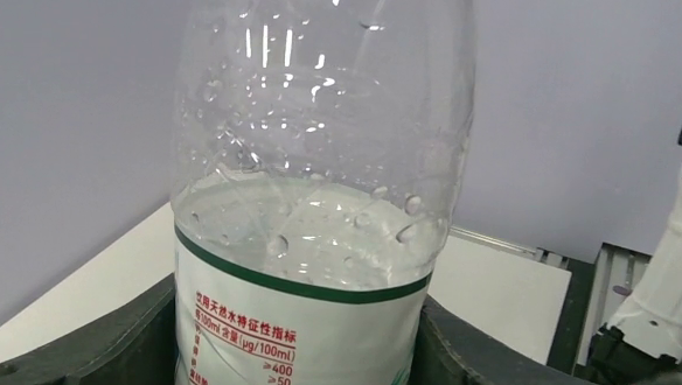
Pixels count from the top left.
Input: Depth reading at the spot at pixel (628, 5) (centimetres)? A rough figure will do. Leave out the unit.
Output: 66
Input: Depth reading at the spot at pixel (516, 71) (centimetres)? A rough figure will do. Leave out the unit.
Output: 77
Input: Depth reading at the spot at pixel (269, 257) (centimetres)? A rough figure will do. Leave out the unit.
Output: 8
Input: Depth reading at the spot at pixel (50, 333) (centimetres)? A rough figure will do. Leave out the unit.
Output: 69
Input: Depth reading at the spot at pixel (512, 100) (centimetres)? A rough figure will do. Leave out the unit.
Output: 79
Input: Depth reading at the spot at pixel (438, 384) (centimetres)? A rough figure will do. Leave out the unit.
Output: 8
Input: Can you tell if the spot at pixel (628, 245) is more than 37 centimeters away from the camera? (Y/N)
Output: Y
